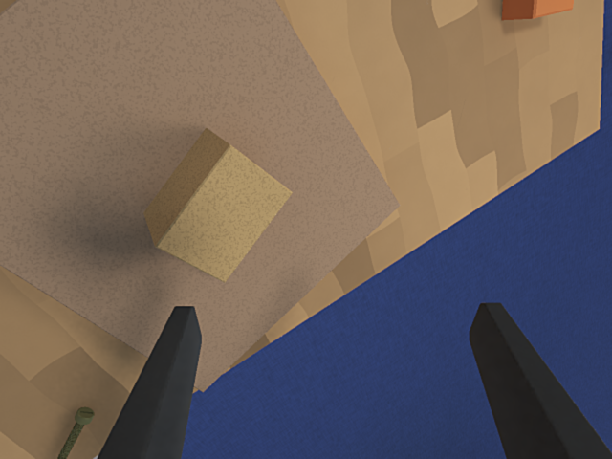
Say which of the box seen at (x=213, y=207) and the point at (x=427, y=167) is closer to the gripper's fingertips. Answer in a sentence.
It would be the box seen at (x=213, y=207).
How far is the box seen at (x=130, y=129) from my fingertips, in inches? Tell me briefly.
About 6.3 inches.
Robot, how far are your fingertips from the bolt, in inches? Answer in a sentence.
I'd put it at 9.7 inches.
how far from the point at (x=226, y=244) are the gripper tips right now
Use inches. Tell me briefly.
4.1 inches, roughly.
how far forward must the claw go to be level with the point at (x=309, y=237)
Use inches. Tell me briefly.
Roughly 5.8 inches.
